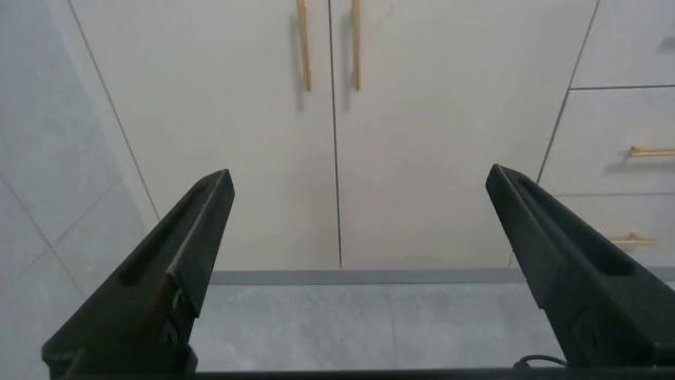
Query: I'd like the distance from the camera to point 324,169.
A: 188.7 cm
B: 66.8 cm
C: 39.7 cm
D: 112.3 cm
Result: B: 66.8 cm
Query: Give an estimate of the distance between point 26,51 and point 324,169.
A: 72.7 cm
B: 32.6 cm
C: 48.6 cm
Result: C: 48.6 cm
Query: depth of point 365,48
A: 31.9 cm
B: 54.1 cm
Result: B: 54.1 cm
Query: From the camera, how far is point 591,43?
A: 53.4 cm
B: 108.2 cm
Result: A: 53.4 cm
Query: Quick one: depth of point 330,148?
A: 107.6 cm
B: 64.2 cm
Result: B: 64.2 cm
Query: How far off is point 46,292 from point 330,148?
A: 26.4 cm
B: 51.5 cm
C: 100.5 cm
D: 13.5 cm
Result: B: 51.5 cm
